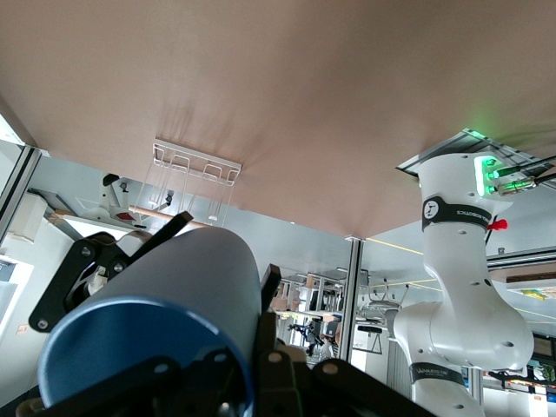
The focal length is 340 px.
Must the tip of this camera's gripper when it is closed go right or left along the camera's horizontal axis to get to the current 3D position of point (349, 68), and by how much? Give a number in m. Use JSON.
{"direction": "right", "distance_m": 0.116}

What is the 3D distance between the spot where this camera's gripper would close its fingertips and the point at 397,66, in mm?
460

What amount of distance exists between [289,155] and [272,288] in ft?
1.962

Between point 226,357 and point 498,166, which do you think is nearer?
point 226,357

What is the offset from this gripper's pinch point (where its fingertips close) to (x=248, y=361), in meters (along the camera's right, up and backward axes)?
(0.000, 0.007, 0.047)

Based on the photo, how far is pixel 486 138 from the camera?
0.607 m

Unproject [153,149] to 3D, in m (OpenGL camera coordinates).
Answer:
(-0.340, 0.161, -0.899)

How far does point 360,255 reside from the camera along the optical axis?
4.713 ft

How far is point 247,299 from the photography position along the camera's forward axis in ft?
0.489

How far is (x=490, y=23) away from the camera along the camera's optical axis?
40.0 cm

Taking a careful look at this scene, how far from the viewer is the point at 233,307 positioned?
0.428 feet

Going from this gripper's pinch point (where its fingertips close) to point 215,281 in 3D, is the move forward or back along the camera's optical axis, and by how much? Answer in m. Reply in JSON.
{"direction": "back", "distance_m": 0.026}

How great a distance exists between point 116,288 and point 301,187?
858mm

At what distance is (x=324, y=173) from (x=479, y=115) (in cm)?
37.7

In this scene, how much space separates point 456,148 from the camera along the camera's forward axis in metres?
0.653

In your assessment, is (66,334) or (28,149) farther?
(28,149)

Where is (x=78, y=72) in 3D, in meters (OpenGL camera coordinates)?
(-0.386, 0.263, -0.637)

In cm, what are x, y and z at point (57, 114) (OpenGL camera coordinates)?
(-54.0, 23.2, -80.8)

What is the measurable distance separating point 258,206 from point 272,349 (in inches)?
42.06

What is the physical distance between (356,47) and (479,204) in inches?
14.65

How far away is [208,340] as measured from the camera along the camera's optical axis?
0.180m

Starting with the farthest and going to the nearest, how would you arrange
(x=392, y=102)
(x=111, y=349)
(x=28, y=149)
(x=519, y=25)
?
1. (x=28, y=149)
2. (x=392, y=102)
3. (x=519, y=25)
4. (x=111, y=349)

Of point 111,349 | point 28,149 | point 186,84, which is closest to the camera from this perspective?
point 111,349

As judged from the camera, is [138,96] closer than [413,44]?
No

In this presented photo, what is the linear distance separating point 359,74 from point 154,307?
0.466 metres

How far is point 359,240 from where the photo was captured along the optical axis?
4.546ft

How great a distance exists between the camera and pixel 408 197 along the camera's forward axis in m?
0.900
